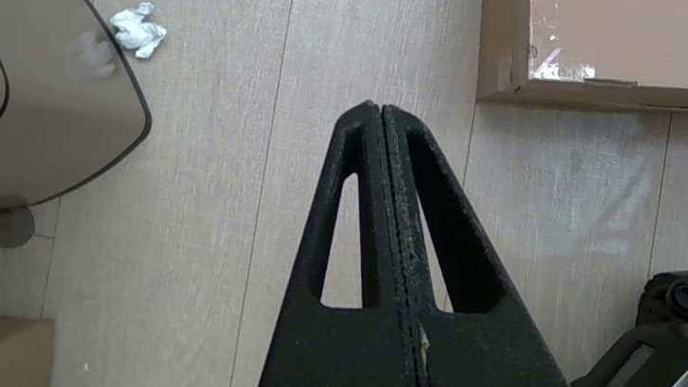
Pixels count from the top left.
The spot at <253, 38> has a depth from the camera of 63.2 cm.
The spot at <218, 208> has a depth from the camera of 64.3 cm.
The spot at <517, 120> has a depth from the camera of 62.9 cm.
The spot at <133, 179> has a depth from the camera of 64.3 cm.
